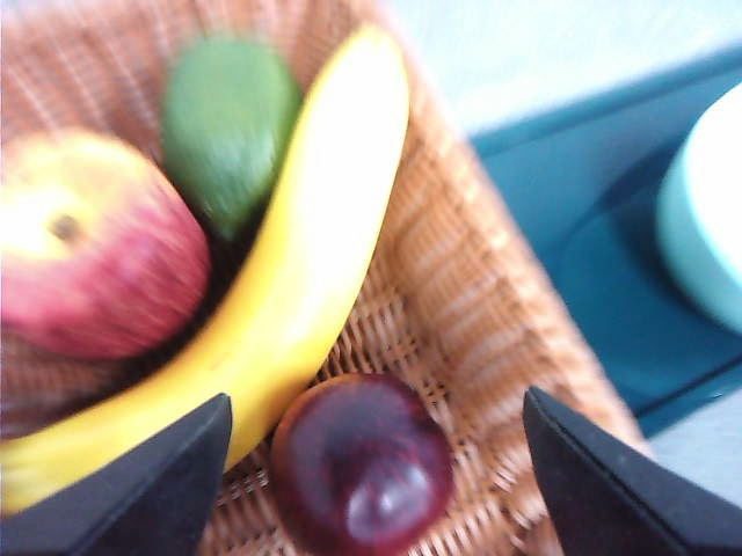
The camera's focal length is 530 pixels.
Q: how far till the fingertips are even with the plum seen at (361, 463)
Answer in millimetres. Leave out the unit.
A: 19
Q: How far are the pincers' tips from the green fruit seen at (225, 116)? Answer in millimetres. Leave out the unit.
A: 132
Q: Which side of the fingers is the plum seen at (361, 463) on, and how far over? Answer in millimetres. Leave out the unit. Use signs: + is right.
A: -6
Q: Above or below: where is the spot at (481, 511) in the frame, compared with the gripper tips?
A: below
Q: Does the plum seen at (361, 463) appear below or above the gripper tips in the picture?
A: below
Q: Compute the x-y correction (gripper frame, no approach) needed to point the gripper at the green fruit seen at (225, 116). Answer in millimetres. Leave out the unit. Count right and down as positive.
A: (-59, -59)
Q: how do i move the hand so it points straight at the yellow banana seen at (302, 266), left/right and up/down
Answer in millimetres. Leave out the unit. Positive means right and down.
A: (-29, -10)
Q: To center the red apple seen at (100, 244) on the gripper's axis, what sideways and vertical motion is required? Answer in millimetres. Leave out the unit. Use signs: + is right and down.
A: (-87, -23)
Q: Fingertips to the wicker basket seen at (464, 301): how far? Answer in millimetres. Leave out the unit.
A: 90
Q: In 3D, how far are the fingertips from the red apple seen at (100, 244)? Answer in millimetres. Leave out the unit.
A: 104
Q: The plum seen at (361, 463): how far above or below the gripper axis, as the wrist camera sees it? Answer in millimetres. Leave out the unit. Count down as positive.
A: +33
